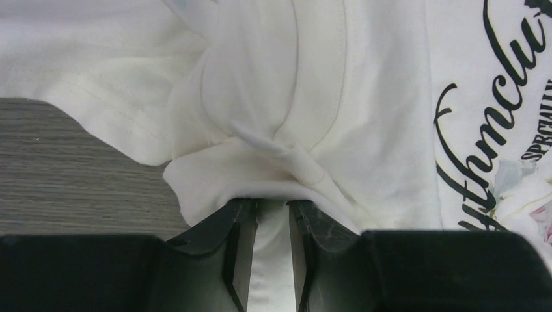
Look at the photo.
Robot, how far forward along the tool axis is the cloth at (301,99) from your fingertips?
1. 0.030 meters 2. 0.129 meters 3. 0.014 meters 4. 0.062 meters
1

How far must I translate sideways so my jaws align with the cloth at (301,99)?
Right: 0.016 meters

